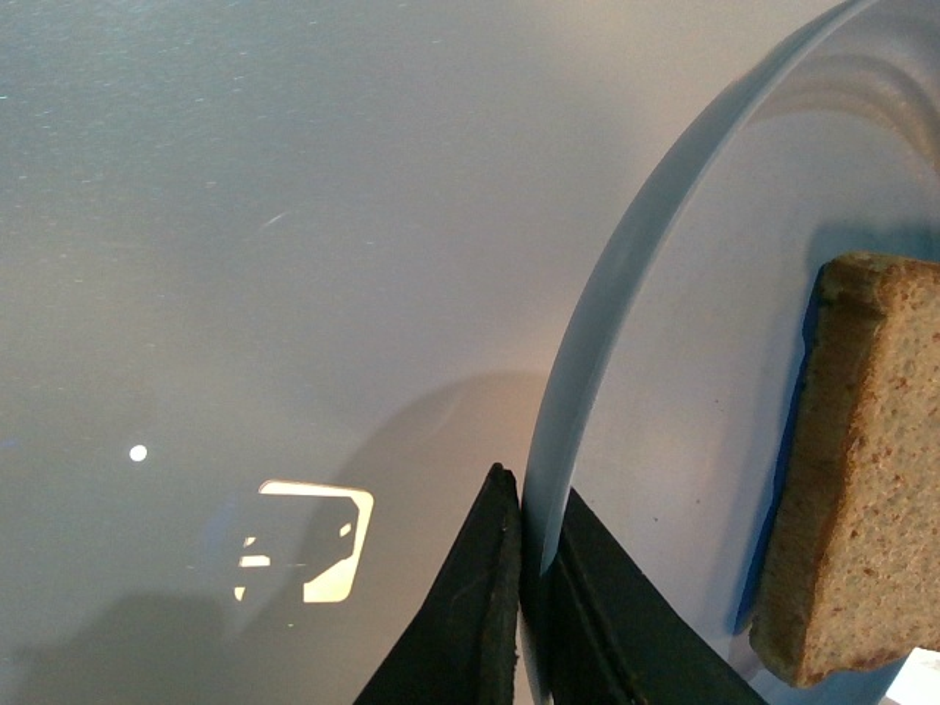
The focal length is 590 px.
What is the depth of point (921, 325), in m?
0.134
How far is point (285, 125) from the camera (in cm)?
22.3
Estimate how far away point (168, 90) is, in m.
0.202
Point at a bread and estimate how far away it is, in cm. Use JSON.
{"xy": [868, 485], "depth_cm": 13.7}
